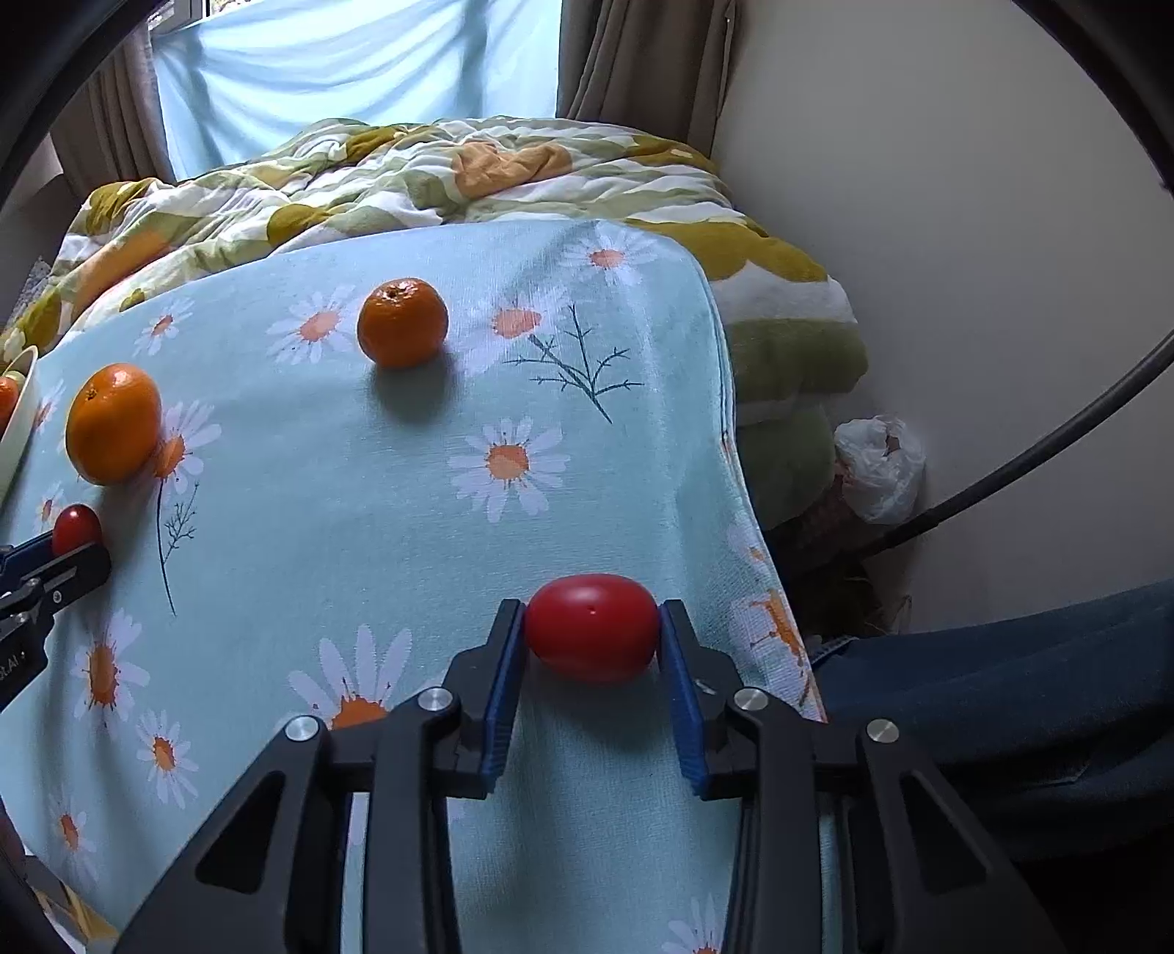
For a 8.5 centimeters opening, is the oval tomato at [591, 626] narrow enough? Answer yes or no. Answer: yes
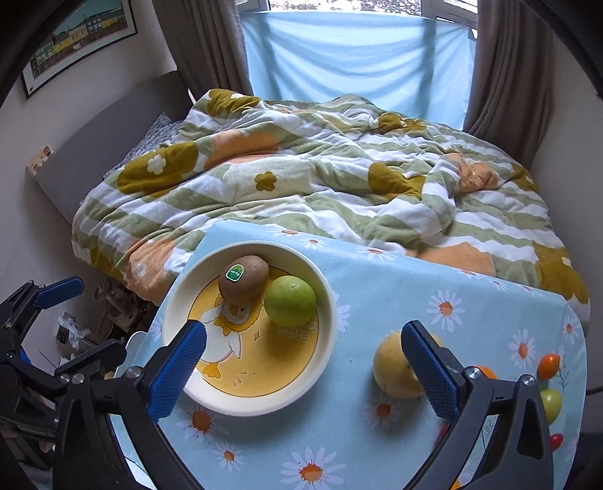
For a 4 centimeters opening, is the green round fruit at [290, 300] narrow enough? Answer yes or no. Answer: no
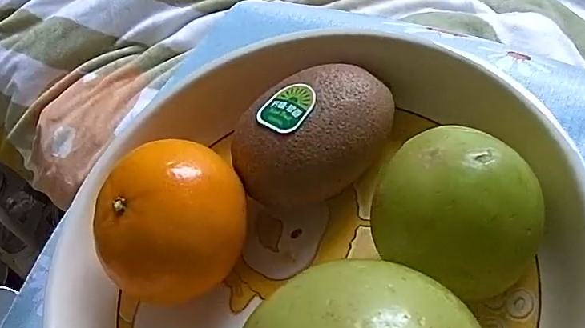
For a 2.5 centimeters opening, is the kiwi at [315, 133] narrow enough? Answer yes or no. Answer: no
